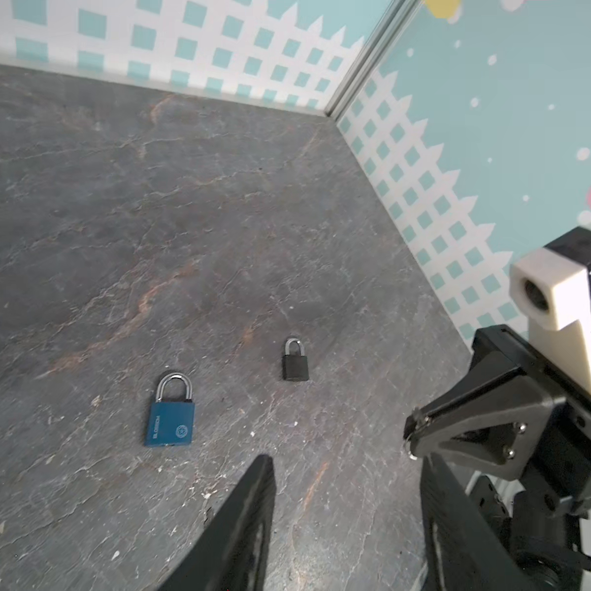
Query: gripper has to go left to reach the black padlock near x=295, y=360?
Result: yes
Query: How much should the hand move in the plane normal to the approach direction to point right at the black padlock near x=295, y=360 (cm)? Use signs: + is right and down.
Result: [-5.9, 17.5]
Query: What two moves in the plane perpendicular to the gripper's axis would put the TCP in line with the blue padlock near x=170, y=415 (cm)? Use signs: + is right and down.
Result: [-15.9, 14.8]
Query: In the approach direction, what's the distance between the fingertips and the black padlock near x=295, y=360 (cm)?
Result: 27.0
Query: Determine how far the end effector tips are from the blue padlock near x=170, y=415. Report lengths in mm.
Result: 271
